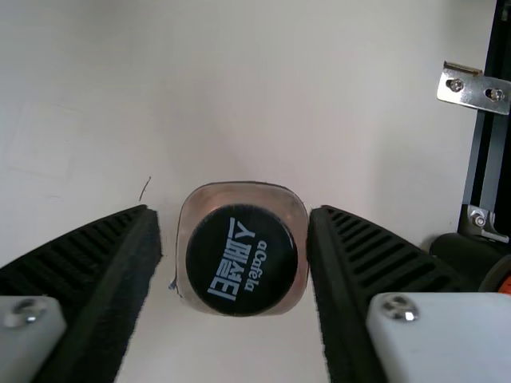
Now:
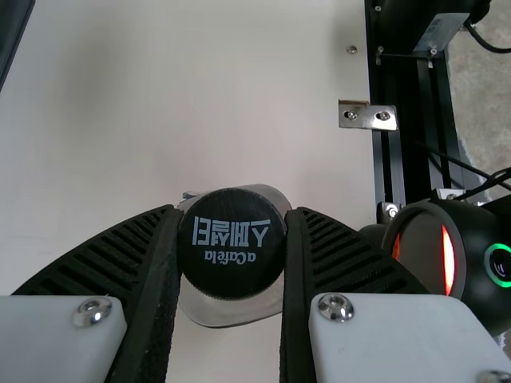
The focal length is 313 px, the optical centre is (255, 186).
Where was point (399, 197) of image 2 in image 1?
[489, 201]
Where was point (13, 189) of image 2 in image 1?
[11, 105]
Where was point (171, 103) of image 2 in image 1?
[228, 23]
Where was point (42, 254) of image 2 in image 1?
[47, 197]
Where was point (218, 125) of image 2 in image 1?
[286, 67]
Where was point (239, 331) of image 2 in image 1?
[278, 327]
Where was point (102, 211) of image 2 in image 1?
[125, 154]
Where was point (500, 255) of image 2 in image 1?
out of view
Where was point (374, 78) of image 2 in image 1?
[495, 39]
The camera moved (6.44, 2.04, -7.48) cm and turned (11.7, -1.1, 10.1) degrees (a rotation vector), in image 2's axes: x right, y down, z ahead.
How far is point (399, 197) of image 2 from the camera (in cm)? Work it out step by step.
Same point in image 1: (489, 201)
Lens distortion: small
With the camera's turn undone = (489, 201) rotated by (-11.7, 1.1, -10.1) degrees = (507, 223)
Disparity in x = 507 - 399 = 108 px
Pixels from centre = 507 - 255 = 252 px
Depth = (focal length * move right - pixels from centre * move ahead) / disparity = (313 * 6.44 - 252 * (-7.48)) / 108 = (2015.72 - (-1884.96)) / 108 = 3900.68 / 108 = 36.1 cm
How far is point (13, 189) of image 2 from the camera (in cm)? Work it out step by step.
Same point in image 1: (11, 105)
Lens distortion: small
With the camera's turn undone = (11, 105) rotated by (-11.7, 1.1, -10.1) degrees = (20, 213)
Disparity in y = 213 - 189 = 24 px
Pixels from centre = 213 - 186 = 27 px
Depth = (focal length * move down - pixels from centre * move ahead) / disparity = (313 * 2.04 - 27 * (-7.48)) / 24 = (638.52 - (-201.96)) / 24 = 840.48 / 24 = 35.0 cm
